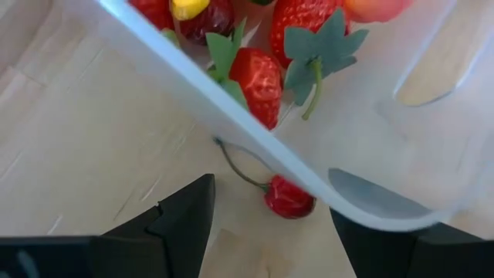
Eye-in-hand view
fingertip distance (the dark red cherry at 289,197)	9 millimeters.
